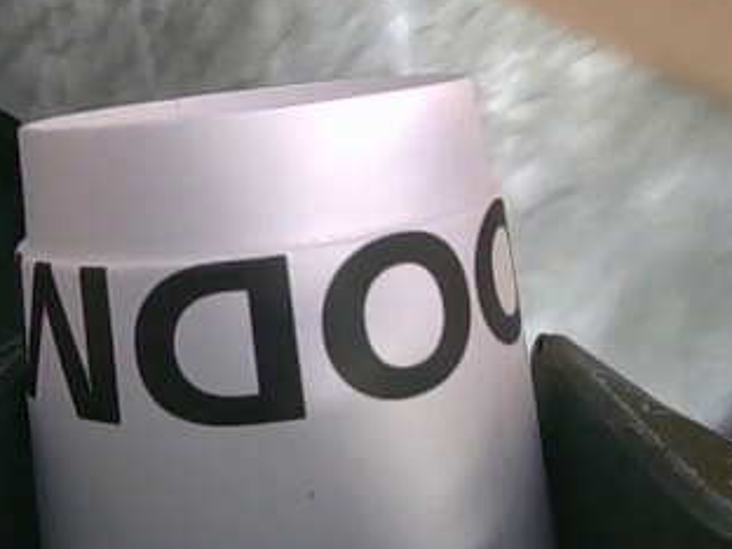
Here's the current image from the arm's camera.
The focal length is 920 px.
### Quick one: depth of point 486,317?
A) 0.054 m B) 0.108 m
B

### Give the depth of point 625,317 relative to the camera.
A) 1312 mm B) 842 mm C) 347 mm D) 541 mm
C

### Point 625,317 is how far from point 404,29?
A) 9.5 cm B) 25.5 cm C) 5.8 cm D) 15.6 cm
D

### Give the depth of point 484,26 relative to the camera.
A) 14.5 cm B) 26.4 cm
B

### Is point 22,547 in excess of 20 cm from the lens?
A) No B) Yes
A

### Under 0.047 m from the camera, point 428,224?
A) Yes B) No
B

